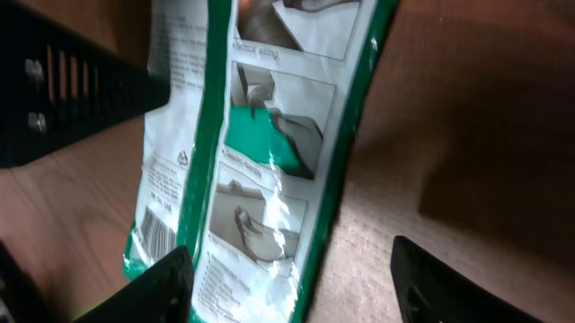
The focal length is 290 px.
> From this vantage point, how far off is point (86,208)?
25.9 centimetres
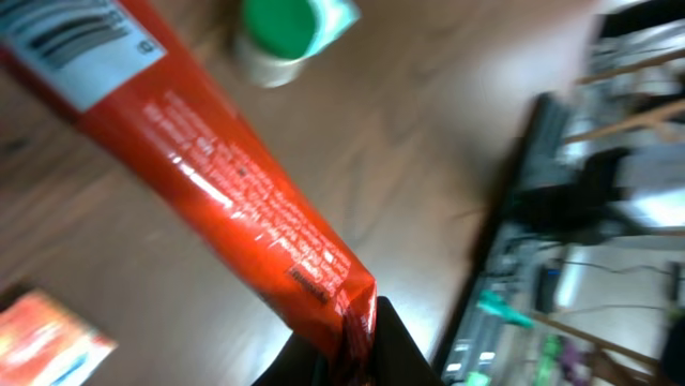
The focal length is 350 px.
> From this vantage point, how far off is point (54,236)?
28.2 centimetres
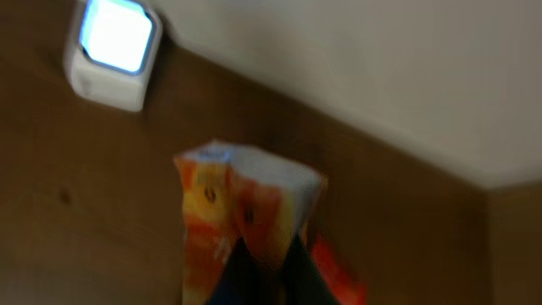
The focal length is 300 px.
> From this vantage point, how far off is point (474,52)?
37.8 centimetres
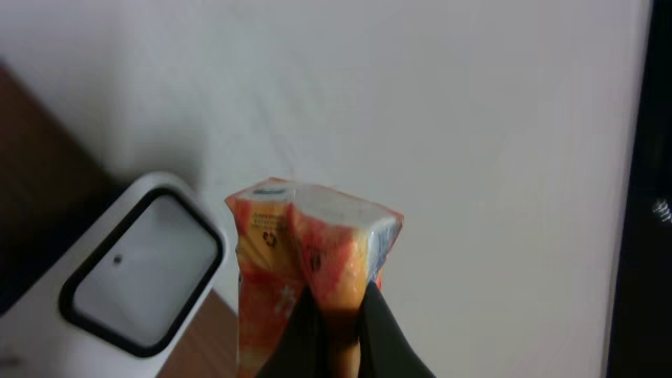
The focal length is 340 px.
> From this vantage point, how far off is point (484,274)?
28.8 centimetres
